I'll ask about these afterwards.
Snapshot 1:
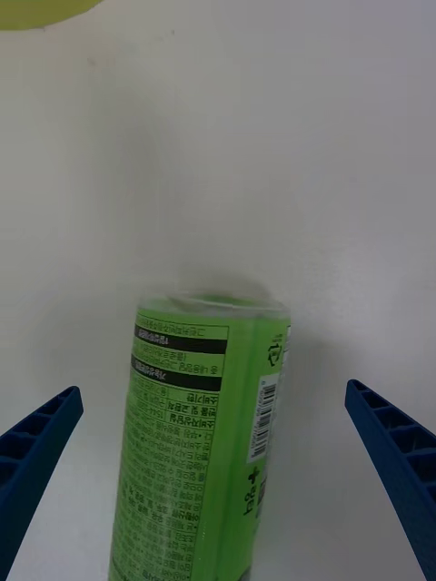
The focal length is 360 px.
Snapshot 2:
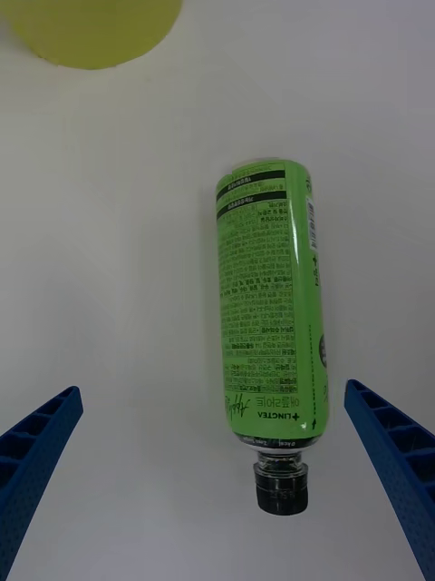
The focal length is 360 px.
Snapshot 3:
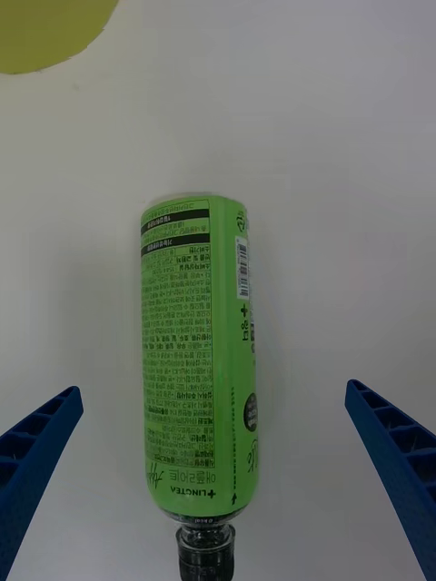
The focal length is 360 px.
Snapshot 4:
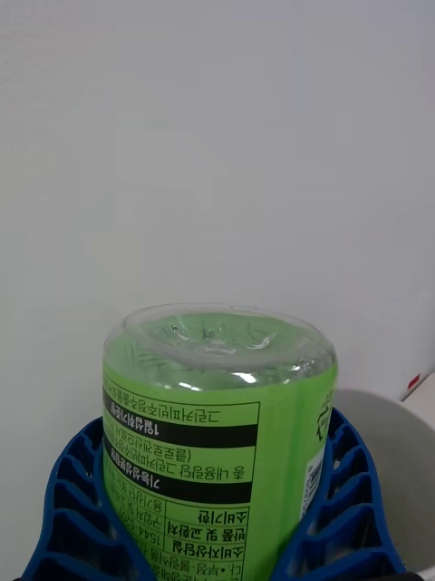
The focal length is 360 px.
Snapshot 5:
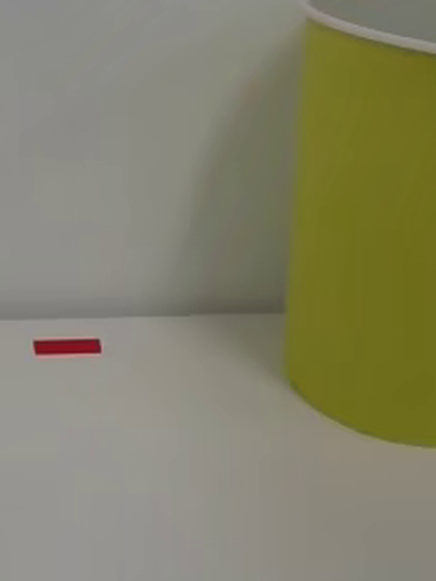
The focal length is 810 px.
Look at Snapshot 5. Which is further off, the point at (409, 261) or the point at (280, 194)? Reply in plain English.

The farther one is the point at (280, 194).

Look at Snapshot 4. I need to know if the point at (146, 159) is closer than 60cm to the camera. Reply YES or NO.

YES

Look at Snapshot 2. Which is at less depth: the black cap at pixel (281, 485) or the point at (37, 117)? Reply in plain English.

The black cap at pixel (281, 485) is closest.

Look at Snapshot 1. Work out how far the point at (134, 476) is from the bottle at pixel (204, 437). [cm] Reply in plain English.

About 3.5cm apart.

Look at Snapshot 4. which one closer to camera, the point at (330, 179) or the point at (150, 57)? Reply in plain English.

That would be the point at (150, 57).

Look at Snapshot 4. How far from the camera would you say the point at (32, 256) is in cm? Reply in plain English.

I'd estimate 22.9cm.

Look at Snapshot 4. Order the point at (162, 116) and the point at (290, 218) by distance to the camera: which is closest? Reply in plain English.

The point at (162, 116) is nearer the lens.

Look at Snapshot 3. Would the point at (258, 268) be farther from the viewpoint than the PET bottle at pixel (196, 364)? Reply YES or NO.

YES

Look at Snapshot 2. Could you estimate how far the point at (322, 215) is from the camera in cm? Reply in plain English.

The depth is 26.3cm.

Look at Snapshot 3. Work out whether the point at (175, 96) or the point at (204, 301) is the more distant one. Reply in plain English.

The point at (175, 96) is further away.

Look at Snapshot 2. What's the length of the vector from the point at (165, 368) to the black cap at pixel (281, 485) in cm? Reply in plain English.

My estimate is 10.5cm.

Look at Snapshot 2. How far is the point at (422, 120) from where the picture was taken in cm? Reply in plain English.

The point at (422, 120) sits about 27.0cm away.

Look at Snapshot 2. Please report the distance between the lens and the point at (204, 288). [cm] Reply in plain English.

Somewhere near 26.0cm.

